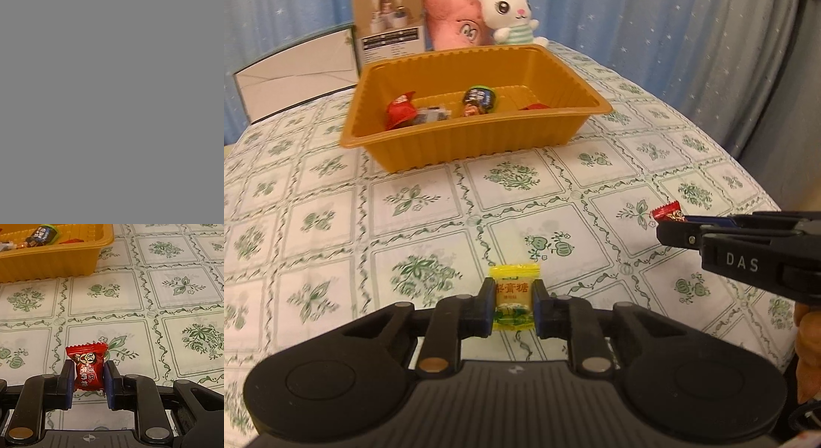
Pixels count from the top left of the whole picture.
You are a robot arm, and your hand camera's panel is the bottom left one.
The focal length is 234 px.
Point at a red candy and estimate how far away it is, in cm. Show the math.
Pixel: (86, 367)
Opposite edges: (86, 343), (89, 391)
Apparent span = √((89 - 86)² + (391 - 343)²) = 48 px
Physical span ≈ 3.0 cm
Distance = focal length · physical span / apparent span = 234 · 3.0 / 48 = 14.6 cm
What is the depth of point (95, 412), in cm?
17.3
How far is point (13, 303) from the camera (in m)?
0.282
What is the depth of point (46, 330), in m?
0.243
